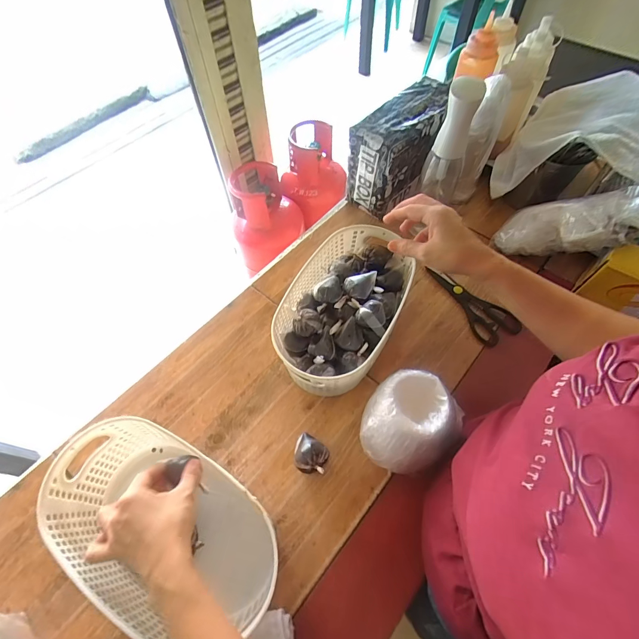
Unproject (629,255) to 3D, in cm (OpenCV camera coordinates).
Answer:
(49.5, -10.2, 56.1)

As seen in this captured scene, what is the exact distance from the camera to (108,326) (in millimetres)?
2025

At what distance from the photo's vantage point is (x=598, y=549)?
0.603ft

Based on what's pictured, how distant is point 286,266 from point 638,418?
57.1 cm

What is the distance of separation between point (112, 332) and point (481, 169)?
2.07 metres

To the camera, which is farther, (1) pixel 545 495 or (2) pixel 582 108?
(2) pixel 582 108

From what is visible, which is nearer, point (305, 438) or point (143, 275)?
point (305, 438)

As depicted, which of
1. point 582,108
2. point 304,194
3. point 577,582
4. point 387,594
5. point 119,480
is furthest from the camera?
point 304,194

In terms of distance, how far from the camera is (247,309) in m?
0.64

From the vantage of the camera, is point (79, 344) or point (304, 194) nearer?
point (304, 194)

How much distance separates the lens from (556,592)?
18.6 centimetres

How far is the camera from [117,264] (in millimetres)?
1876

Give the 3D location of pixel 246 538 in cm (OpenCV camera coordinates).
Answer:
(-9.6, 28.7, 46.1)

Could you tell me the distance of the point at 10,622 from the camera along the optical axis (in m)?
0.41

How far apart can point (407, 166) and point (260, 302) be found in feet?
1.27

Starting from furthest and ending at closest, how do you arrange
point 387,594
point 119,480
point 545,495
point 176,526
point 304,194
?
point 304,194 > point 119,480 > point 387,594 > point 176,526 > point 545,495

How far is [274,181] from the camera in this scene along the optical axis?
1451mm

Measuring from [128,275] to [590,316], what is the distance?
204.9cm

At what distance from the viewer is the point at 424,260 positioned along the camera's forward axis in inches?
17.14

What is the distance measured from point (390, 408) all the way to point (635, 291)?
0.48 m

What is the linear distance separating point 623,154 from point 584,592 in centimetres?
70.1

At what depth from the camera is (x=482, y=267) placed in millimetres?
413

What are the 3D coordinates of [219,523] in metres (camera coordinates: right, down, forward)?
(-0.130, 0.264, 0.456)
